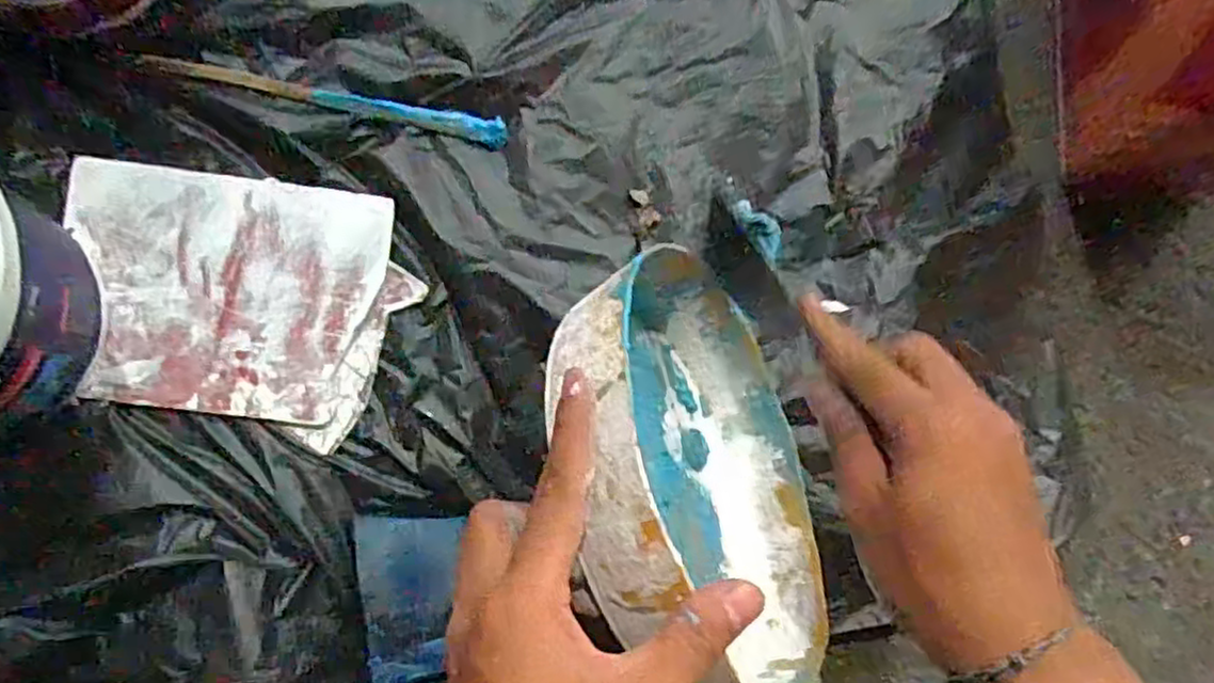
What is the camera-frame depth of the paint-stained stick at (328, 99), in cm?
43.5
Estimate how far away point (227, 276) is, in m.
0.420
